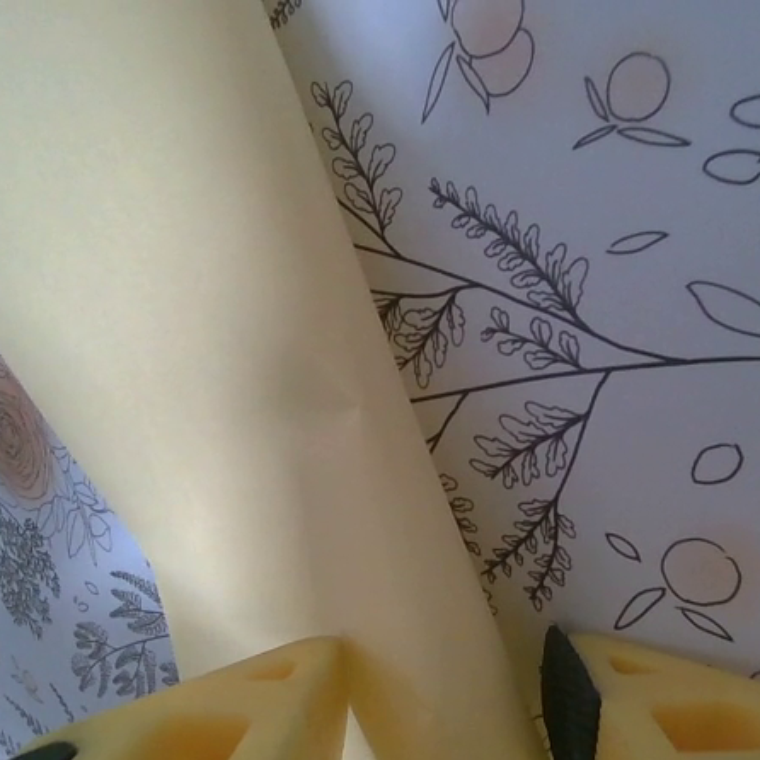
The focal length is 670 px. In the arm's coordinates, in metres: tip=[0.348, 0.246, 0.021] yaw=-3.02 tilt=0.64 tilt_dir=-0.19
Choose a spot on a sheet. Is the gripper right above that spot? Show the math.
Sheet: pixel (154, 256)
Going straight down, the gripper lands at: (454, 661)
Offset right in the picture ≈ -0.053 m
Offset up in the picture ≈ 0.056 m
Picture right, in the arm's axes = (cos(yaw), sin(yaw)) = (cos(-3.02), sin(-3.02)) = (-0.993, -0.121)
Picture up, in the arm's axes = (-sin(yaw), cos(yaw)) = (0.121, -0.993)
Move = offset right · picture right + offset up · picture up = -0.053 · (-0.993, -0.121) + 0.056 · (0.121, -0.993) = (0.059, -0.049) m
New position = tip + move = (0.348, 0.246) + (0.059, -0.049) = (0.407, 0.197) m
Length of the move = √(0.059² + (-0.049)²) = 0.077 m
Lined up (within 0.02 m)? 0.077 ≥ 0.02, so no
